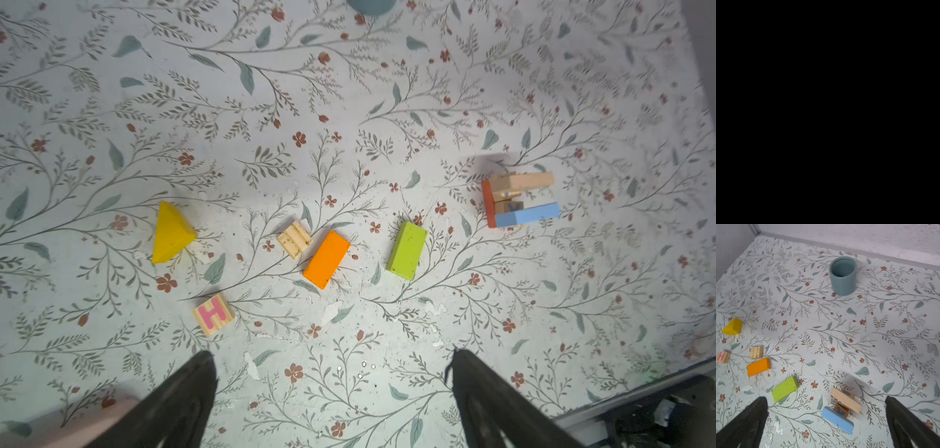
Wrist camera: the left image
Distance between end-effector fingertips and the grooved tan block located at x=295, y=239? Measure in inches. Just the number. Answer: 7.6
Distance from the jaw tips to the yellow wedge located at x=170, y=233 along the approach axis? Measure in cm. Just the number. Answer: 15.4
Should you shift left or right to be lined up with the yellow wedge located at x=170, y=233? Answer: left
